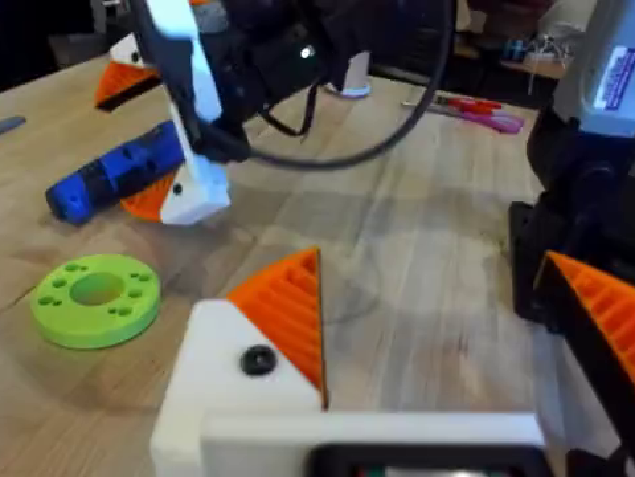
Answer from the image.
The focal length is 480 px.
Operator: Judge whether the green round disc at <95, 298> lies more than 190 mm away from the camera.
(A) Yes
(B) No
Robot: A
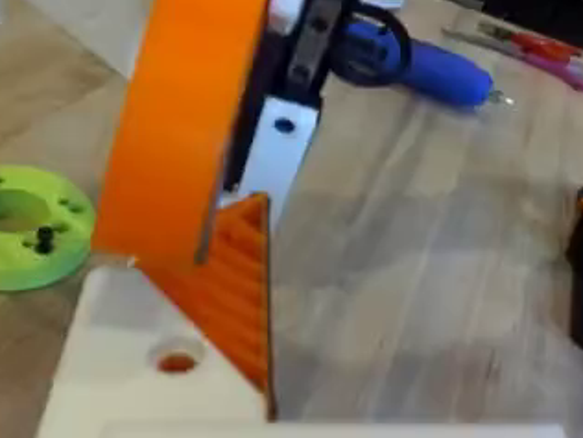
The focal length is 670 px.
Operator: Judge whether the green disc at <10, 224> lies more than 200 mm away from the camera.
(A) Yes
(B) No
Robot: A
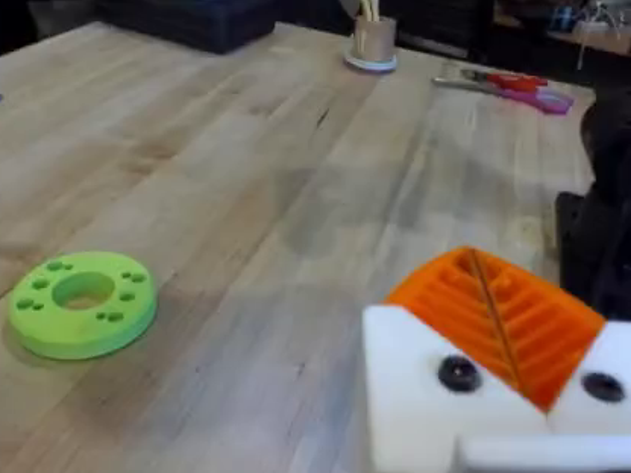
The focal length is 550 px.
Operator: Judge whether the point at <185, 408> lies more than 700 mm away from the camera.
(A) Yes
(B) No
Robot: B
